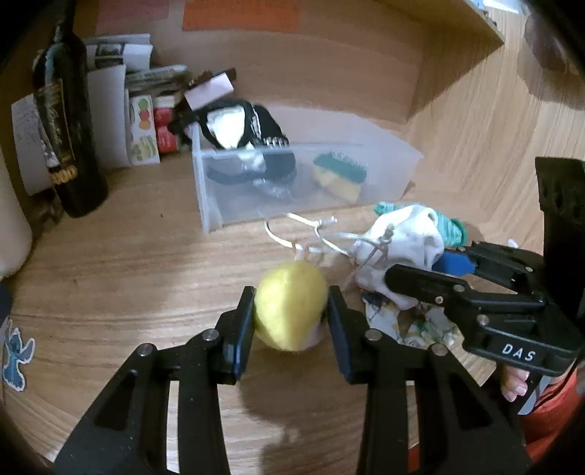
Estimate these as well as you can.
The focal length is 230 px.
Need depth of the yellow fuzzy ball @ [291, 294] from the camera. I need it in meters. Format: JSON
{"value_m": 0.099}
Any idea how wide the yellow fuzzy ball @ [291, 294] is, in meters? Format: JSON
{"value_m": 0.032}
